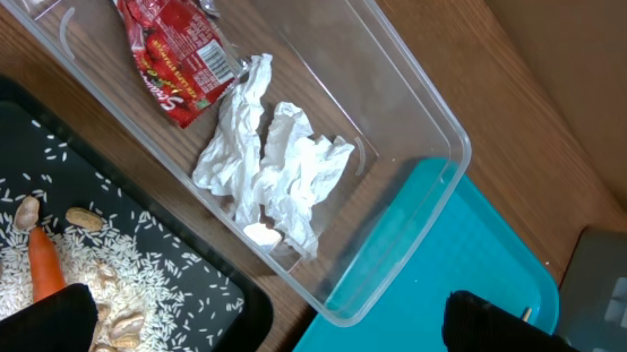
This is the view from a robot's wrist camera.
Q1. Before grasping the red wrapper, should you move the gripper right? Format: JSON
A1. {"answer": false}

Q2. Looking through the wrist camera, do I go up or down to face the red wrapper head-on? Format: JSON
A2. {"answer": "up"}

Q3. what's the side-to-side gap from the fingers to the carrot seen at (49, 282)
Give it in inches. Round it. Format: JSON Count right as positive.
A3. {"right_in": -6}

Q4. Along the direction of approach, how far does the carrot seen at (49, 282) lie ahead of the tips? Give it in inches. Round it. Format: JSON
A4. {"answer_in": 5}

